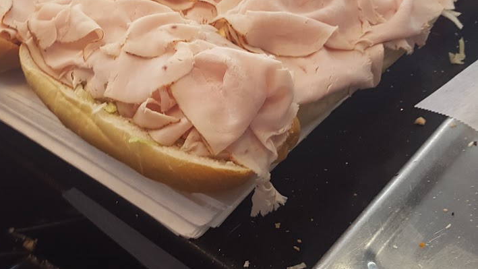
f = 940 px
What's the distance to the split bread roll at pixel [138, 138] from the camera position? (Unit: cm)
Around 81.2 centimeters
